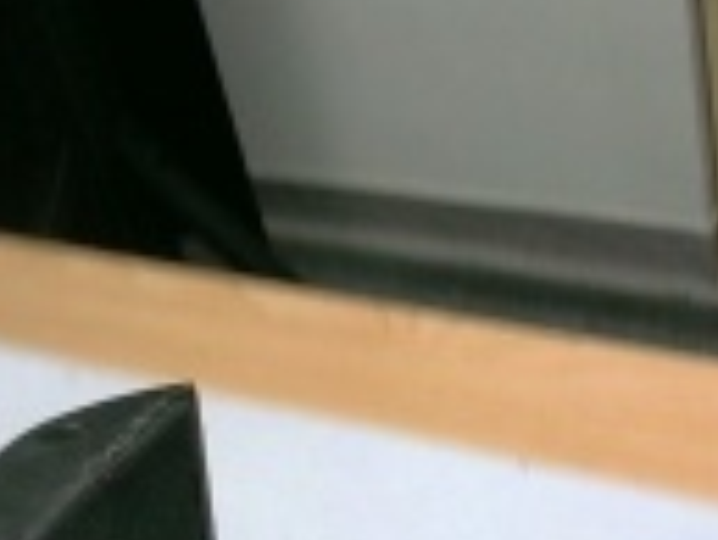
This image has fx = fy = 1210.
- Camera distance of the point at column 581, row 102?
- 1.56 m
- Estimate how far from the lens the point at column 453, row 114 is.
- 1.69 m
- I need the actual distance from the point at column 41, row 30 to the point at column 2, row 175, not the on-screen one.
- 0.21 m
